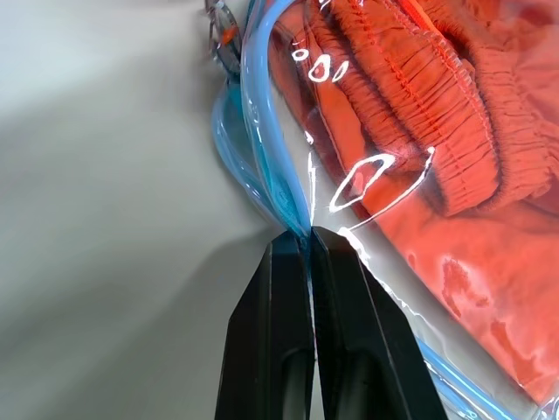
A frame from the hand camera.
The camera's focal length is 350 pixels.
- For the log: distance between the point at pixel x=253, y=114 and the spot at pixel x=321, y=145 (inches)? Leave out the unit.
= 1.2
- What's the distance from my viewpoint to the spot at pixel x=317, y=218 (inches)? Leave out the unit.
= 4.2
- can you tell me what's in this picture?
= a black gripper is at the blue edge of a clear plastic bag with some orange-red fabric inside, over a pale grey surface.
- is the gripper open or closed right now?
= closed, or very nearly
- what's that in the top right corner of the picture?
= folded orange-red fabric in clear plastic
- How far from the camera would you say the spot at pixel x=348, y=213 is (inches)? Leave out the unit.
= 4.3
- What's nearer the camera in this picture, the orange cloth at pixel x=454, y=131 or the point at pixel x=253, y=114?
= point at pixel x=253, y=114
